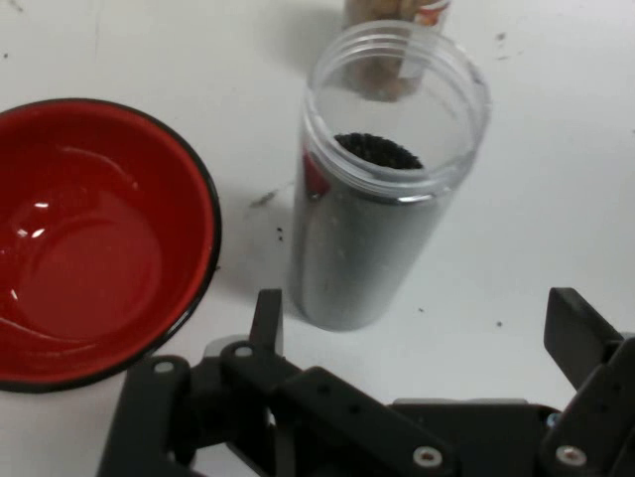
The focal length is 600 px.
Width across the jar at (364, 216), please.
Best guess: 2.2 in.

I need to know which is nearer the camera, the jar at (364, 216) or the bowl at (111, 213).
the jar

